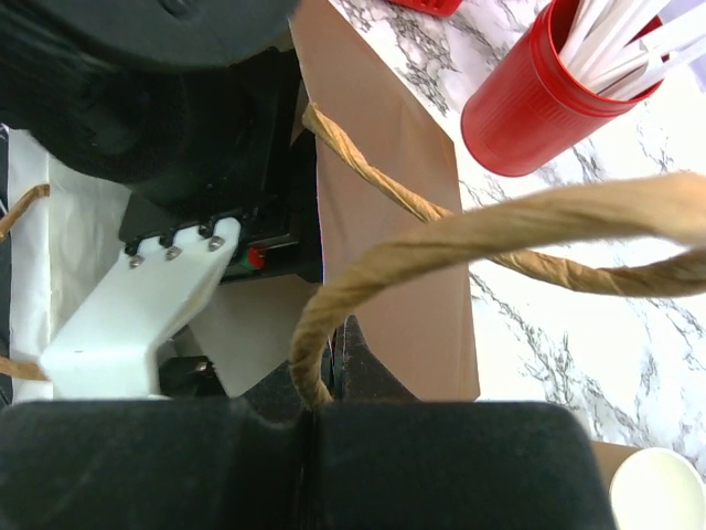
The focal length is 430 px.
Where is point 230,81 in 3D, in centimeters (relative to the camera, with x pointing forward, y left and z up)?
(14.5, 4.3, 6.3)

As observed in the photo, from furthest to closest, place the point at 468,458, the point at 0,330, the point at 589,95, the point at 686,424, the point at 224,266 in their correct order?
the point at 686,424
the point at 0,330
the point at 589,95
the point at 224,266
the point at 468,458

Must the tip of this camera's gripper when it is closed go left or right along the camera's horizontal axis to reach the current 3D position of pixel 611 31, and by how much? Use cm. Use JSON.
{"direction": "right", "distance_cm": 20.0}

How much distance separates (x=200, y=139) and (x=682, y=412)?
542 mm

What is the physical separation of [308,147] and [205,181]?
1.63 inches

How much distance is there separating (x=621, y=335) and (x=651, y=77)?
25.7 cm

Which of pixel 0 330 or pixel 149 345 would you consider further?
pixel 0 330

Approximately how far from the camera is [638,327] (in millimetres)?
460

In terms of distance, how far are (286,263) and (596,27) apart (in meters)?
0.330

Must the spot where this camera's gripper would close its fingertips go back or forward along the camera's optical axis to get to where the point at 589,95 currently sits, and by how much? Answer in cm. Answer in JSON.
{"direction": "forward", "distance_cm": 16.5}

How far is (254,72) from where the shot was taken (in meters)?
0.168

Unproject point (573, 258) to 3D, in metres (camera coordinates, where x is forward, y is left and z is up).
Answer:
(0.458, -0.231, 0.009)

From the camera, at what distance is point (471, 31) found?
0.483 meters

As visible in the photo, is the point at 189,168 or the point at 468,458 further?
the point at 189,168

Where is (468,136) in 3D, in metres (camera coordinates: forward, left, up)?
(0.450, -0.117, 0.136)

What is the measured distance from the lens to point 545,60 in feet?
1.053

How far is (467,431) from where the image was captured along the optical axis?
32mm

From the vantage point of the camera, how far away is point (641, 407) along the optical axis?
1.462ft

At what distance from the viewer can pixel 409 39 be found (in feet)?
1.533

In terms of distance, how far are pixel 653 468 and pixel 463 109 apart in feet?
1.212

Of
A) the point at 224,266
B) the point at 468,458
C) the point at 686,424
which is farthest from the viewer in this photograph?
the point at 686,424

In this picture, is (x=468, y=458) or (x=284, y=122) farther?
(x=284, y=122)

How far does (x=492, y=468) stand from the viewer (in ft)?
0.100

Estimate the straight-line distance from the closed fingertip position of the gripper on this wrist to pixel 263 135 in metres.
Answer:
0.072

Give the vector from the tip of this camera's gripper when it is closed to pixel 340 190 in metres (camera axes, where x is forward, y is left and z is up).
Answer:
(0.007, 0.000, 0.047)

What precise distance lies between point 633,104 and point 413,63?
0.740ft

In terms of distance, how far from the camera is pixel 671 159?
1.657 feet
